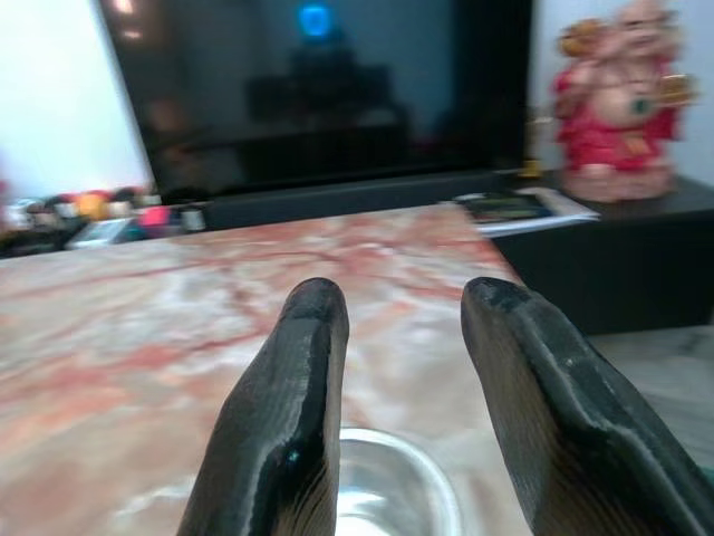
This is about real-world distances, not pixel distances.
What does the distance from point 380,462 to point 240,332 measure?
260 millimetres

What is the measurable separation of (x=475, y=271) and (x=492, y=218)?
50.8 centimetres

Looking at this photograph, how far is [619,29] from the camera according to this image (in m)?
1.081

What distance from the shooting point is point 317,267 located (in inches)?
24.39

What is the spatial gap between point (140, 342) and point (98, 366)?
0.047m

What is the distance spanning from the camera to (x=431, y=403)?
1.195 ft

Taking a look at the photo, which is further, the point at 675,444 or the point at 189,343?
the point at 189,343

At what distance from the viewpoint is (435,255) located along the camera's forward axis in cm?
61.0

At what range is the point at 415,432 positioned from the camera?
1.111ft

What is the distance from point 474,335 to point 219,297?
0.515m

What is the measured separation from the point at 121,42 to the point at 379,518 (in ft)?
3.967

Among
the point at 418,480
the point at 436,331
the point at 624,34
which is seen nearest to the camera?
the point at 418,480

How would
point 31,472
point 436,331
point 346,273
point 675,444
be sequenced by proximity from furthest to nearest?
1. point 346,273
2. point 436,331
3. point 31,472
4. point 675,444

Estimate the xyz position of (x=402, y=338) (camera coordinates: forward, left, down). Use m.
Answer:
(0.448, -0.048, 0.074)

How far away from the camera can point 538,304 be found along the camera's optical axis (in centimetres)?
7.7

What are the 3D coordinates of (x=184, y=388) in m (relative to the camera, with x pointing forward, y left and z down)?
(0.419, 0.157, 0.115)

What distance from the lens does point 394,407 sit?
1.202ft

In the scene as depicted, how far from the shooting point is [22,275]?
77.8 cm

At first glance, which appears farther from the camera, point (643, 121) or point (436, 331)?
point (643, 121)

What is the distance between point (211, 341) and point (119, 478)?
170 mm

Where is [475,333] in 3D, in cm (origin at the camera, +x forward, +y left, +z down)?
(9.5, -2.6, 1.5)

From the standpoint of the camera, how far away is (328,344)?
7.1cm

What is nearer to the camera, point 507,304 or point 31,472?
point 507,304
